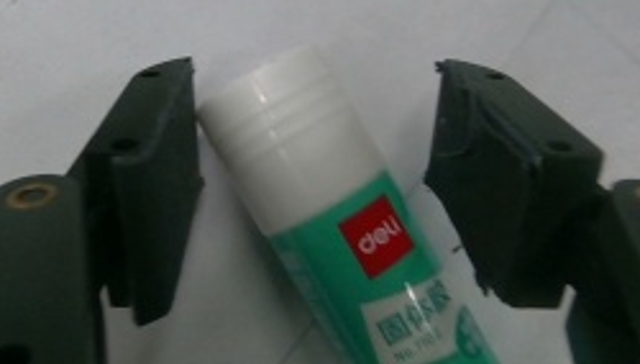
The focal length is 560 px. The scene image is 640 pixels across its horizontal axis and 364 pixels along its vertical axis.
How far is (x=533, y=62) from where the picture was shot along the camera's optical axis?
0.125m

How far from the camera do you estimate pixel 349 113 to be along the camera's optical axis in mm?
95

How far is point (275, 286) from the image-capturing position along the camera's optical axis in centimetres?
11.0

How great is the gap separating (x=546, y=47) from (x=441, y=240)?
49mm

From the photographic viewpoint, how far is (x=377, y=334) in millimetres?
90

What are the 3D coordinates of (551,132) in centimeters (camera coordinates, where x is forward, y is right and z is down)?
(7.8, 3.2, -0.7)

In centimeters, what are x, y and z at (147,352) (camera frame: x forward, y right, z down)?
(10.4, -3.3, 3.2)

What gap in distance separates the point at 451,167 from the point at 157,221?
5.0cm

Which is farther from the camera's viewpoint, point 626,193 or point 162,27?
point 162,27

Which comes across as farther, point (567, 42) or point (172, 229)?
point (567, 42)

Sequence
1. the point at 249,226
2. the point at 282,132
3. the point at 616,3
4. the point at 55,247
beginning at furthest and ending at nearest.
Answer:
the point at 616,3 → the point at 249,226 → the point at 282,132 → the point at 55,247

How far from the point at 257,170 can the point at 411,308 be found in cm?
3.3

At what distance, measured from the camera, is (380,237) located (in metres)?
0.089

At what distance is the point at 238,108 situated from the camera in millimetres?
88

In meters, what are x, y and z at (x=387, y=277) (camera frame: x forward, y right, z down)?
(0.089, 0.010, 0.015)

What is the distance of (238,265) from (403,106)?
0.154ft

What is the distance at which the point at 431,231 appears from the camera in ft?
0.388

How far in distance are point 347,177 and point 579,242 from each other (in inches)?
1.34

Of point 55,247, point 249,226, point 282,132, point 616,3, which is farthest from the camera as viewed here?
point 616,3

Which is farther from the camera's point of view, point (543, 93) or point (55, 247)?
point (543, 93)

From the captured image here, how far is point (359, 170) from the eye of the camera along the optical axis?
91 mm

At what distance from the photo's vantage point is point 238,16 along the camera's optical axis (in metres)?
0.109
